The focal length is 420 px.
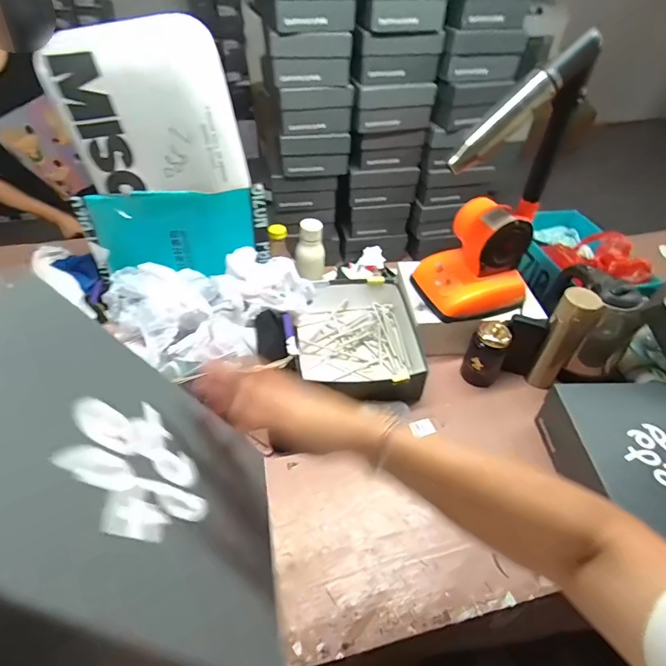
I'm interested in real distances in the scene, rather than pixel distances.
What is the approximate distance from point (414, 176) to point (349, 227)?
0.211m

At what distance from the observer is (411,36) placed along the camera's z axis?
859 mm

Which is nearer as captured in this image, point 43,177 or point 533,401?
point 533,401

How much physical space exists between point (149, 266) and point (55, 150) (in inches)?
25.31

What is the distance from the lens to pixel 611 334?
2.913 feet

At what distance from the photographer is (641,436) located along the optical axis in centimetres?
72.3

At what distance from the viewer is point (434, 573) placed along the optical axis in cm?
66.4

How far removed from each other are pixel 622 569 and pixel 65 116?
36.61 inches

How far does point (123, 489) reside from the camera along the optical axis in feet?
0.930

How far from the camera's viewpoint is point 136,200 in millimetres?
818

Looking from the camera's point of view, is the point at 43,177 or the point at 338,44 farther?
the point at 43,177

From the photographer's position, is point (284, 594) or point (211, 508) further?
point (284, 594)

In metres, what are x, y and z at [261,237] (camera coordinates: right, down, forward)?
(-0.158, -0.211, 0.934)

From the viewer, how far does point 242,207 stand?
2.822 ft

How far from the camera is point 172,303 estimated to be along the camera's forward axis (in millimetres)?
809

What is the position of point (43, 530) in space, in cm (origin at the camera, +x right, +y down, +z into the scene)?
(-19.0, 13.0, 27.7)

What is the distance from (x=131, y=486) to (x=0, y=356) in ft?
0.411

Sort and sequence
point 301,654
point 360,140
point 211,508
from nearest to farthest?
1. point 211,508
2. point 301,654
3. point 360,140

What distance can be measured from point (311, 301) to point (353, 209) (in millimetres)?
274

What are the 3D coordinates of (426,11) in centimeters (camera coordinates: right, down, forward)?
(18.4, -63.3, 83.2)

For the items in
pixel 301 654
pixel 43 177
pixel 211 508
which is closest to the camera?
pixel 211 508

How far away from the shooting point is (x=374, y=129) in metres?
0.973

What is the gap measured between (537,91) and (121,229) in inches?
30.91
